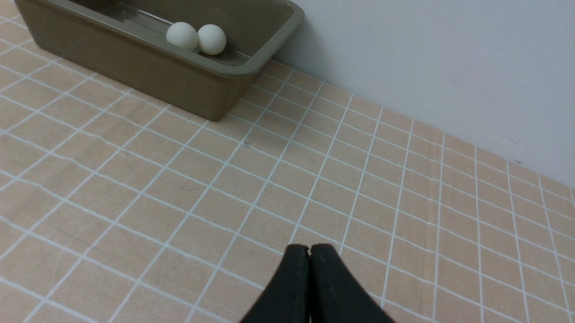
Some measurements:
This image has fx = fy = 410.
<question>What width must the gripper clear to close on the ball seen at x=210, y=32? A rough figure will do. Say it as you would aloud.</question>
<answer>four centimetres</answer>
